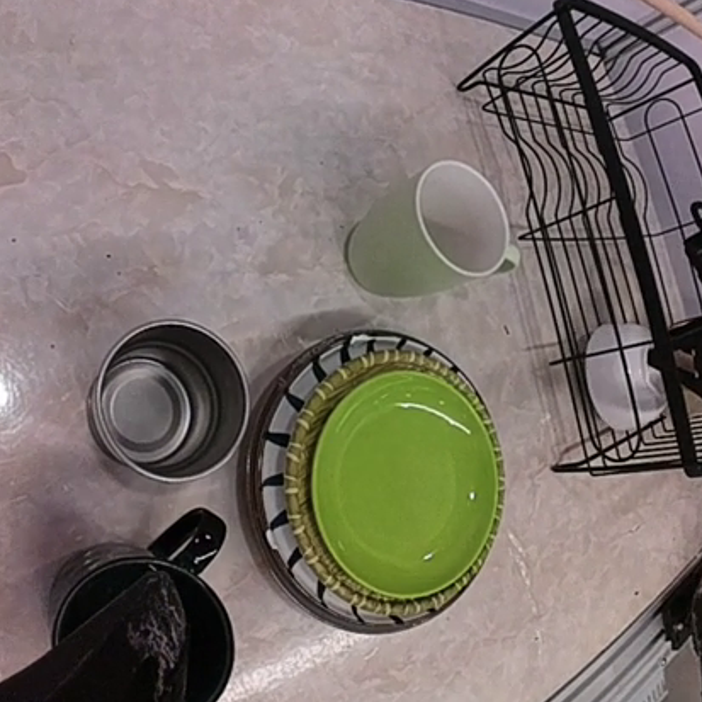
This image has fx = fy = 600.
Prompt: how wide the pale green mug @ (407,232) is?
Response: ~0.077 m

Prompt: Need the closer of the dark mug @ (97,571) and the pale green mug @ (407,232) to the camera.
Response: The dark mug

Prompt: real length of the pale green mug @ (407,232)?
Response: ~0.119 m

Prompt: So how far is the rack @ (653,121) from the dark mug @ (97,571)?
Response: ~0.897 m

